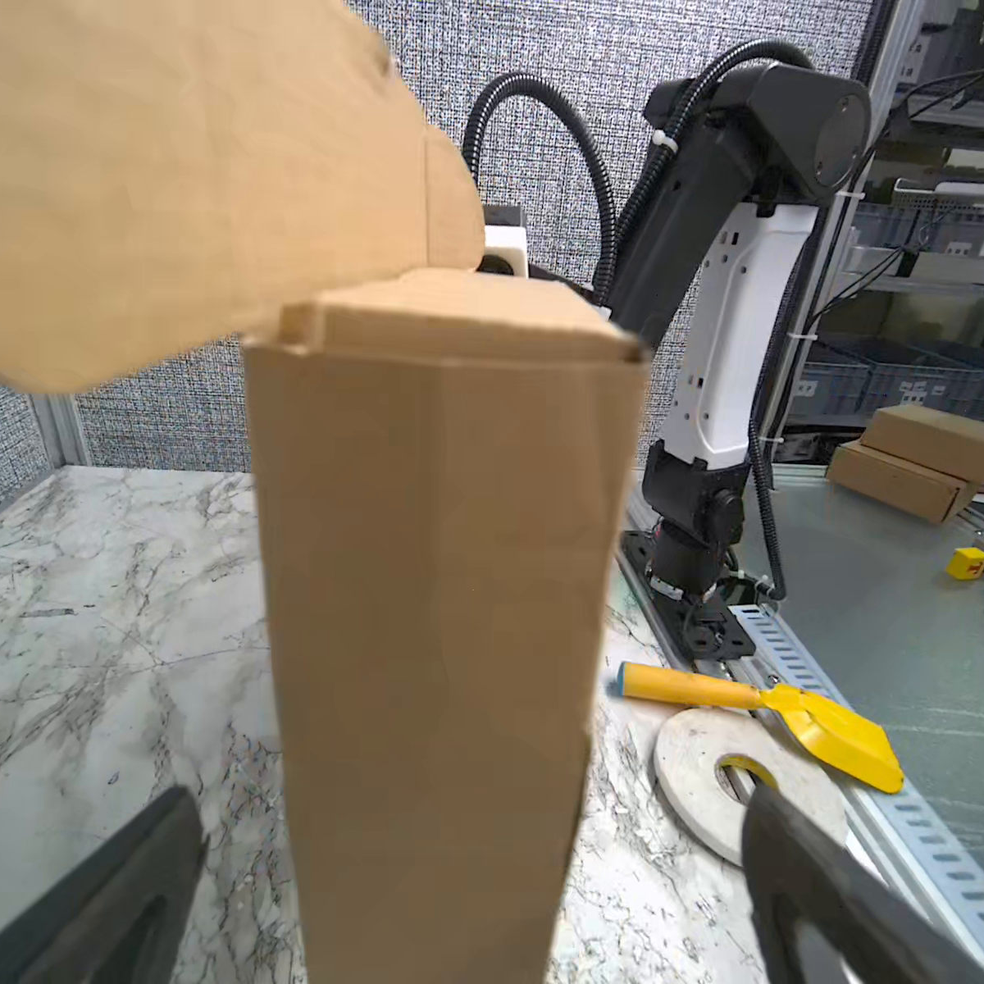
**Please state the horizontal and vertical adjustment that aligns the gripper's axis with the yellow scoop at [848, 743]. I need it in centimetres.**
The sideways and vertical offset from the gripper's axis to the yellow scoop at [848, 743] is 28.0 centimetres to the right and 23.3 centimetres down.

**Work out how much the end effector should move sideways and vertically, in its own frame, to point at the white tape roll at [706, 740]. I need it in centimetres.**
The gripper should go 18.2 centimetres to the right and 23.8 centimetres down.

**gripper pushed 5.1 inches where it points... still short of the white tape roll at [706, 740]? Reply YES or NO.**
YES

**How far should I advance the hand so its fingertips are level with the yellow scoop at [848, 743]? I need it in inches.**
Looks like 8.6 inches.

